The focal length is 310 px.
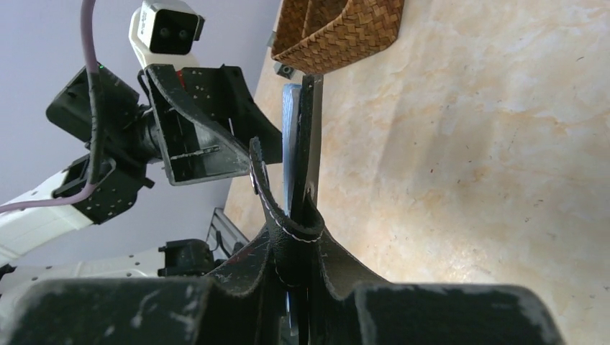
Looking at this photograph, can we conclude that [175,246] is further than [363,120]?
Yes

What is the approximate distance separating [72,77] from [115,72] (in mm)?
76

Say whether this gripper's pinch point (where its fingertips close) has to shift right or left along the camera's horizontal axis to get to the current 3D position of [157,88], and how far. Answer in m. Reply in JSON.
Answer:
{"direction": "left", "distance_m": 0.113}

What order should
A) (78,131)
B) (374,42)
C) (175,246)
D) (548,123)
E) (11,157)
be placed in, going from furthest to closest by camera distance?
(11,157)
(175,246)
(374,42)
(78,131)
(548,123)

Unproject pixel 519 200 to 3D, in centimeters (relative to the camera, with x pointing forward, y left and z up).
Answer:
(22.4, -15.6, -1.9)

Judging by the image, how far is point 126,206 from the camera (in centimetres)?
34.9

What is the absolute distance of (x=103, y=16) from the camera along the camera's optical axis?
608 millimetres

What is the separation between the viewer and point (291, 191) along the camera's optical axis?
10.3 centimetres

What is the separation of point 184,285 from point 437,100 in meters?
0.32

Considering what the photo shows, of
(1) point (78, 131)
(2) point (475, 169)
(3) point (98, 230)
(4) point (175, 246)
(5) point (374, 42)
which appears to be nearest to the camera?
(2) point (475, 169)

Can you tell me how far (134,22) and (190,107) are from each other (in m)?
0.10

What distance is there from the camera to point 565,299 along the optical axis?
0.626 ft

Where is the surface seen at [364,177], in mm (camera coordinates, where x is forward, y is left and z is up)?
(367, -70, -4)

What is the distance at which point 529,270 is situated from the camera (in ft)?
0.69

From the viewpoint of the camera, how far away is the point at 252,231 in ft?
1.97

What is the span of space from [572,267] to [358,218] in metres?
0.20

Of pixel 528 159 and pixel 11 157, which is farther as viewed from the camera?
pixel 11 157

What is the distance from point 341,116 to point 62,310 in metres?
0.42

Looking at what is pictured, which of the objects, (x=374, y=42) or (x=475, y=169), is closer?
(x=475, y=169)

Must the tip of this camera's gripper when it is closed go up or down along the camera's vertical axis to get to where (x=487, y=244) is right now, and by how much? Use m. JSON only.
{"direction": "down", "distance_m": 0.033}

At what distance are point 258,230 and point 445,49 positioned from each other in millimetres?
418

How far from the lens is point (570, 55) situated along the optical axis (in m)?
0.22

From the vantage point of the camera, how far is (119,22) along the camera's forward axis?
622 mm

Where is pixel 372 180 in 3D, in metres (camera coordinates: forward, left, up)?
(0.354, -0.077, -0.006)

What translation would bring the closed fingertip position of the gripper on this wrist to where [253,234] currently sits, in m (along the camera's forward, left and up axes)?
(0.439, 0.094, -0.093)

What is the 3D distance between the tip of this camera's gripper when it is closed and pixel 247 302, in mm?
107

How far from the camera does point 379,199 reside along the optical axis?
0.34 m
